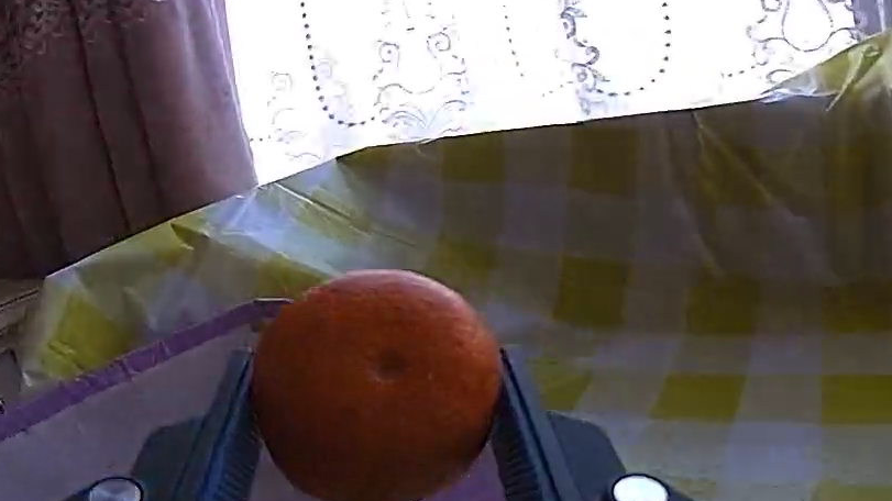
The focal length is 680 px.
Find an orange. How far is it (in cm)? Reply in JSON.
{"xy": [377, 388], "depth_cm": 9.9}
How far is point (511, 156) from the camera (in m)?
0.58
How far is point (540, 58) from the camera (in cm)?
60.9
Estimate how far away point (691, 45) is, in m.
0.53
